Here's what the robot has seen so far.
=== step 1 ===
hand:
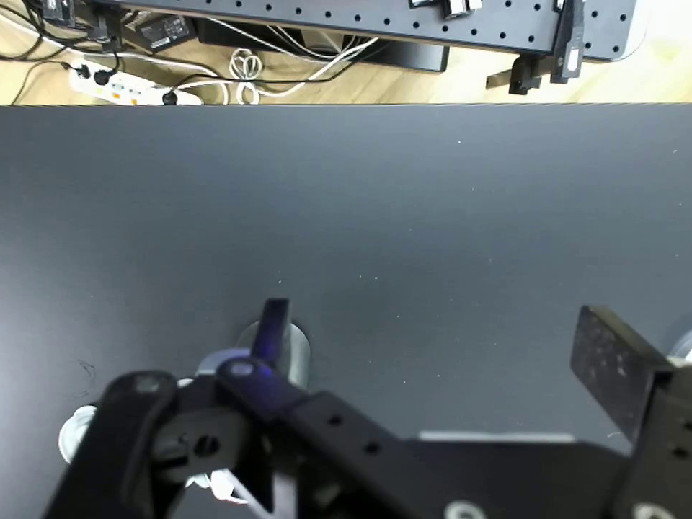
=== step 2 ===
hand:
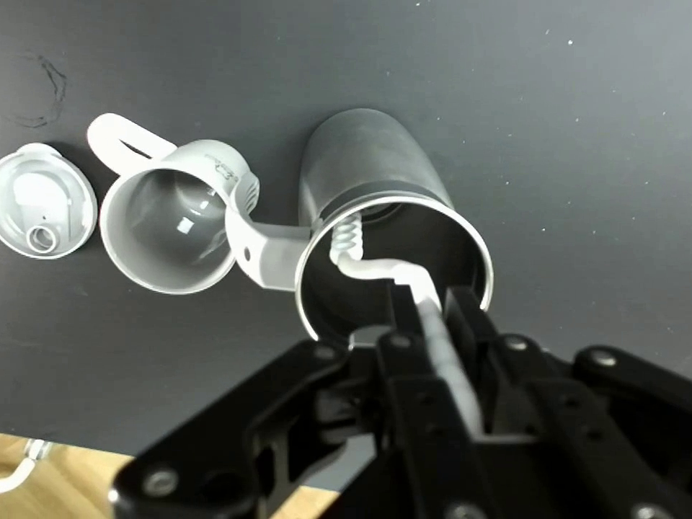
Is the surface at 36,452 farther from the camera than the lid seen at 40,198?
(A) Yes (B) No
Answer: (A)
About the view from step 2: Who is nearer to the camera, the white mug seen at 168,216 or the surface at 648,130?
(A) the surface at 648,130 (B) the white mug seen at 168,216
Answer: (B)
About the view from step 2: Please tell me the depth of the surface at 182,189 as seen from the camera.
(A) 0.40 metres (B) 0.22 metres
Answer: (A)
